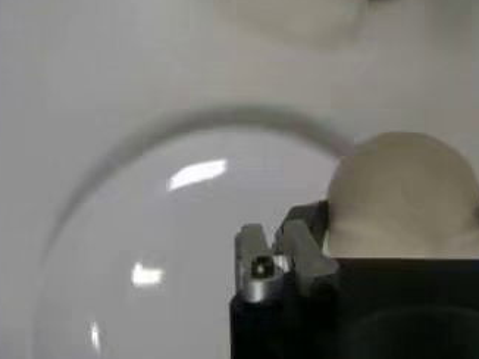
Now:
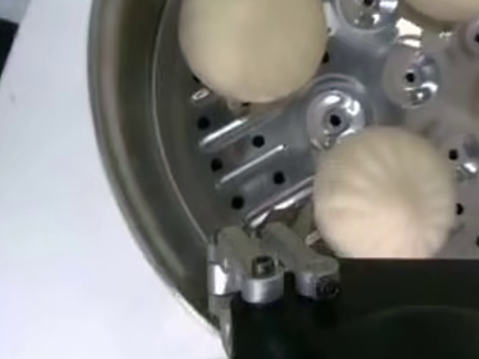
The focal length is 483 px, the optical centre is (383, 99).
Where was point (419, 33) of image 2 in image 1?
out of view
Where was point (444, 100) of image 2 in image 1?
out of view
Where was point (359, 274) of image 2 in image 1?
on the gripper
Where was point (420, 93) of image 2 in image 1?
out of view
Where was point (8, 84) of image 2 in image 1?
out of view
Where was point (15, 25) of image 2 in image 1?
out of view
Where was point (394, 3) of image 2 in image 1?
out of view
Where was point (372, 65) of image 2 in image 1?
out of view
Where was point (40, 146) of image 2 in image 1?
out of view
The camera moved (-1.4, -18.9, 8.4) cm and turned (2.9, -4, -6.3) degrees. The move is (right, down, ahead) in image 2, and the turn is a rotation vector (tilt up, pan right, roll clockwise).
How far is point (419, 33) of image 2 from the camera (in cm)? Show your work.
Match in image 1: out of view, so can't triangulate
Depth by eye ≈ 27.8 cm
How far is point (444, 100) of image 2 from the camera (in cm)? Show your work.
Match in image 1: out of view, so can't triangulate
Depth by eye ≈ 27.9 cm
